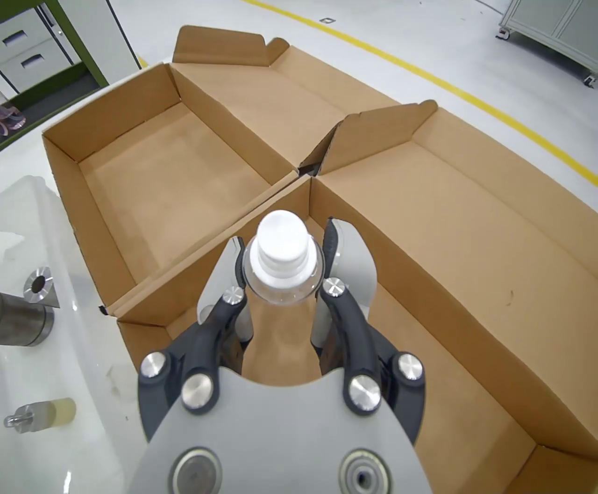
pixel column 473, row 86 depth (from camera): 1.396 m.
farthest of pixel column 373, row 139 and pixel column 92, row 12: Pixel column 92, row 12.
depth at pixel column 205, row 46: 0.353 m.
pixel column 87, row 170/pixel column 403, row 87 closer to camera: Pixel column 87, row 170.
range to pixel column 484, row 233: 0.219 m.
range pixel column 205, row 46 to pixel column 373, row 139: 0.330 m.
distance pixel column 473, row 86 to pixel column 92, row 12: 2.401 m.
